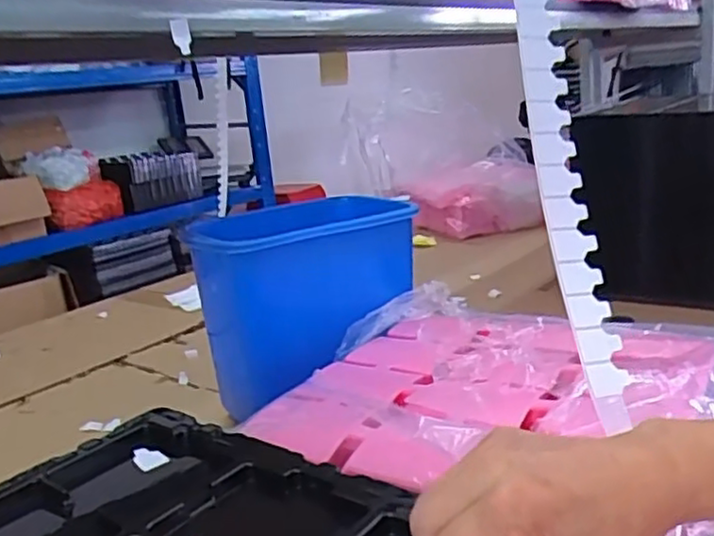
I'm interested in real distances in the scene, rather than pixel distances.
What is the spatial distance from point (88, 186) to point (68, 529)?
2244 millimetres

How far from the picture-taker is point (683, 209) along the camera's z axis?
100.2 centimetres

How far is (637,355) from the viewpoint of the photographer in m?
0.563

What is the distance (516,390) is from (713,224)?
0.650 m

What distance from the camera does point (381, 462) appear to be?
1.449 ft

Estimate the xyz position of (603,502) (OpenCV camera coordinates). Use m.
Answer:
(0.096, 0.091, 0.268)

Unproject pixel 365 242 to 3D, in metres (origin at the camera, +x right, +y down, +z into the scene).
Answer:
(0.009, -0.027, 0.739)

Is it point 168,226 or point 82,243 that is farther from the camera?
point 168,226

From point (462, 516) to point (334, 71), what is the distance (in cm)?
106.5

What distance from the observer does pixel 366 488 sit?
0.391m

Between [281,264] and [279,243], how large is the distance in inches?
1.27

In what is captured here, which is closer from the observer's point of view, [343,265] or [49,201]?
[343,265]

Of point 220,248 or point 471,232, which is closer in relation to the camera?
point 220,248

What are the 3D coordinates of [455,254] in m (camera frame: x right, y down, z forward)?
(0.203, -0.028, 1.426)

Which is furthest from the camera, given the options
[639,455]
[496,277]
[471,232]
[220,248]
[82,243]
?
[82,243]

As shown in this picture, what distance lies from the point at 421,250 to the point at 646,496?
122.3cm

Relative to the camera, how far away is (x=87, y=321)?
1274 mm

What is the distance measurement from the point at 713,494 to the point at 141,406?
80.5 cm

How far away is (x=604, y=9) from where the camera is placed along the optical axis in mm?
1306

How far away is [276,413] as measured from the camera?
1.737 feet

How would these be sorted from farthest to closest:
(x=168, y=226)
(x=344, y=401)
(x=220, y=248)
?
(x=168, y=226) → (x=220, y=248) → (x=344, y=401)

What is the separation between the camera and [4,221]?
227.6cm

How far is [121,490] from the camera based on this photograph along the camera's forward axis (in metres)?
0.431
